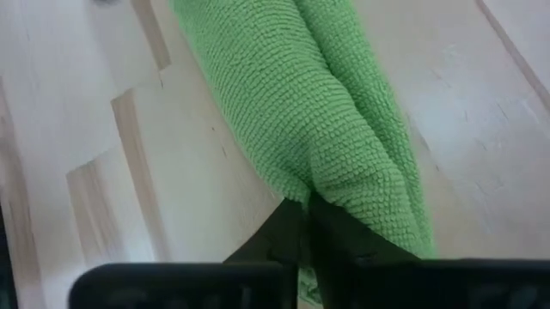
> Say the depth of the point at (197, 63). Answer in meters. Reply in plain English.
The camera is separated from the point at (197, 63) by 0.132 m.
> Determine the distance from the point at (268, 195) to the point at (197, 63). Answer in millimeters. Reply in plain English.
From the point at (268, 195) to the point at (197, 63) it is 71 mm.
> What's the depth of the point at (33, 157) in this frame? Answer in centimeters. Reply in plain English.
The camera sees the point at (33, 157) at a depth of 15.4 cm.
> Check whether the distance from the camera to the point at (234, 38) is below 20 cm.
yes
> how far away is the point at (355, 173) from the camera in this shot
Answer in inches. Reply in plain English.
Measured from the camera, the point at (355, 173) is 3.5 in away.
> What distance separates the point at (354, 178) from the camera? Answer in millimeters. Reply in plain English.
From the viewpoint of this photo, the point at (354, 178) is 89 mm away.
